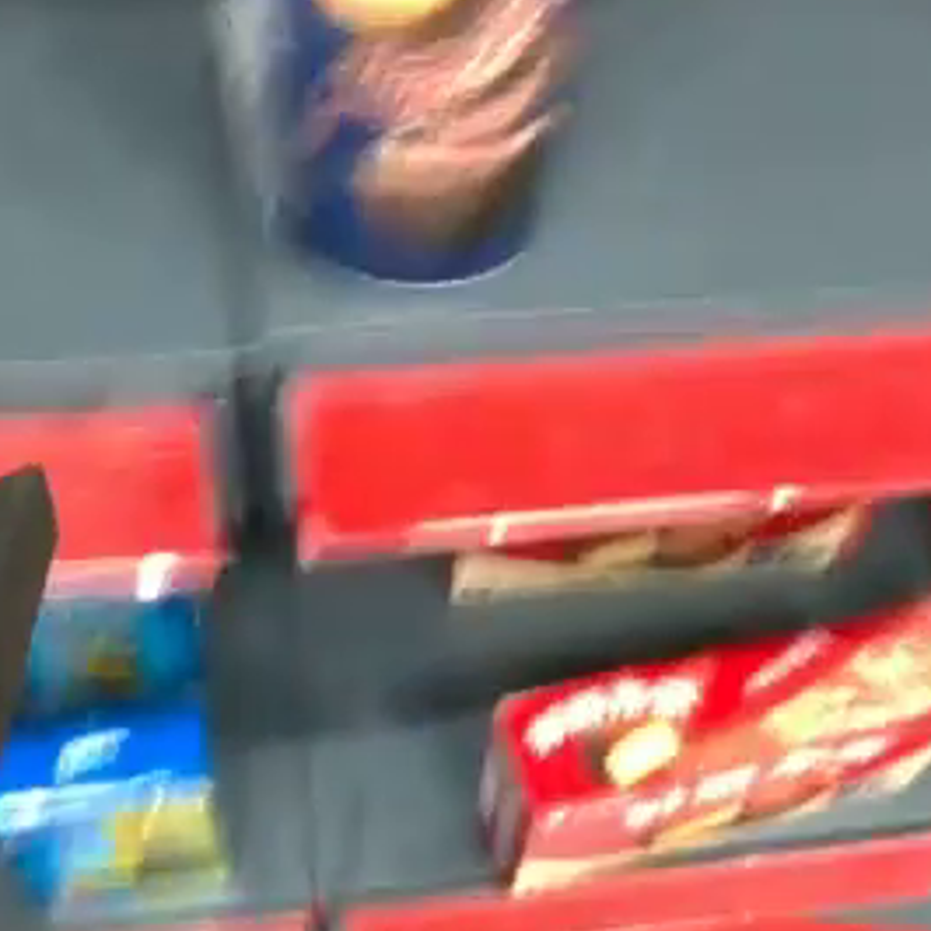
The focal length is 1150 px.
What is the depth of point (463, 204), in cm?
23.1
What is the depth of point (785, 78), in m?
0.292
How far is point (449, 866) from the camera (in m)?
0.542
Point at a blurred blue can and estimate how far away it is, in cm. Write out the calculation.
Position in the image: (407, 92)
Opposite edges: (229, 99), (554, 99)
Apparent span = 554 − 229 = 325 px
Real span ≈ 6.5 cm
Depth = focal length × real span / apparent span = 1150 × 6.5 / 325 = 23.0 cm
